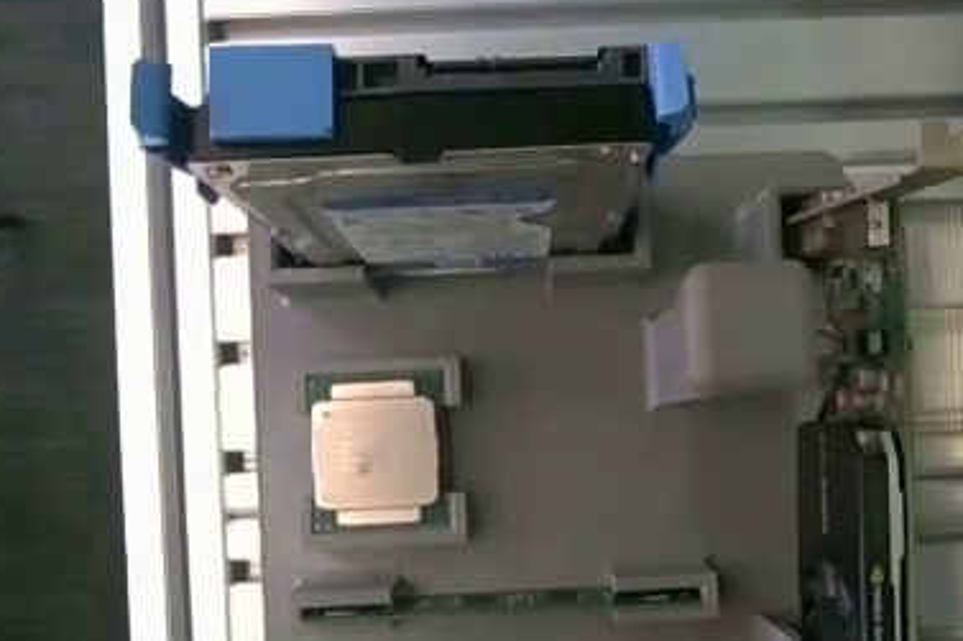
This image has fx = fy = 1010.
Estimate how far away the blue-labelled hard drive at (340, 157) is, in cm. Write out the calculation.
Real span ≈ 10.9 cm
Endpoints: (164, 157), (660, 157)
Span in the image = 660 - 164 = 496 px
Depth = focal length · real span / span in the image = 1010 · 10.9 / 496 = 22.2 cm
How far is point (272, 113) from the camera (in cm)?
21.0
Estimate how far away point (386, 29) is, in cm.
37.4
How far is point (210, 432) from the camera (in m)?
0.367
